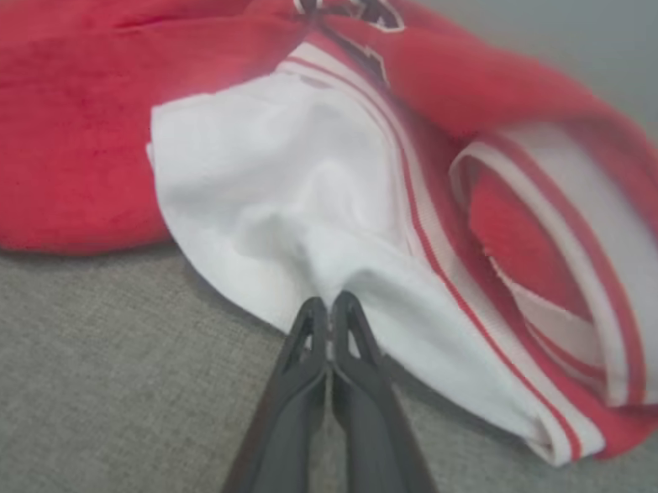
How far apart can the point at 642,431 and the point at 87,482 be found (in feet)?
0.42

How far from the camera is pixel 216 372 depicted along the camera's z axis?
0.369 ft

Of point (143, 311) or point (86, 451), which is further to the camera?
point (143, 311)

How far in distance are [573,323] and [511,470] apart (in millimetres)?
44

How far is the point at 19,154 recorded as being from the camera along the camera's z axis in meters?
0.12

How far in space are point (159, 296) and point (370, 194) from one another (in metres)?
0.07

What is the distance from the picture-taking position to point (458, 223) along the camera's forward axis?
0.385ft

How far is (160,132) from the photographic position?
11.4 centimetres

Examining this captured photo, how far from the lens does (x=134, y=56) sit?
0.438ft

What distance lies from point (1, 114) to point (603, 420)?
18.5 cm

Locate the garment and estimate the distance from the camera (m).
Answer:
(38, 119), 0.122 m

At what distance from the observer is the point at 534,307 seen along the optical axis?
99mm

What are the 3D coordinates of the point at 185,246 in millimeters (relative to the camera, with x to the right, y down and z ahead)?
(-39, 0, 113)

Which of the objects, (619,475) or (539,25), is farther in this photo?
(539,25)

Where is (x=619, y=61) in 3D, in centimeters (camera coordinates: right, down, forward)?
(33.8, -21.5, 47.3)

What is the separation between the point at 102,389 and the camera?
0.11m

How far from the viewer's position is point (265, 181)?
114 mm

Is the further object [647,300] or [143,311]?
[143,311]
